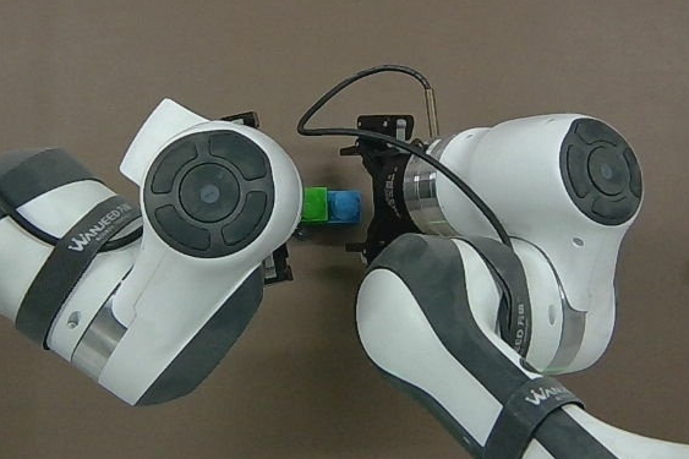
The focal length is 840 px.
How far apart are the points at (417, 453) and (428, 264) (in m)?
0.387
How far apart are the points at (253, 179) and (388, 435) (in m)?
0.471
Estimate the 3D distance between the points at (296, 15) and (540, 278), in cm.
44.7
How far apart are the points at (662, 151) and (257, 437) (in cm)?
49.8
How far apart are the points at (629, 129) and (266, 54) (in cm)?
38.3
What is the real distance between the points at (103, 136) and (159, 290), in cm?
44.5
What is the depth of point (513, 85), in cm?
86.6
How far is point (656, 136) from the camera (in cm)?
86.0
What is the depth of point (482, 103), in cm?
86.4
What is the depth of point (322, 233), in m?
0.848
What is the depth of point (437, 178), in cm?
61.5
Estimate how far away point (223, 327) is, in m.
0.482
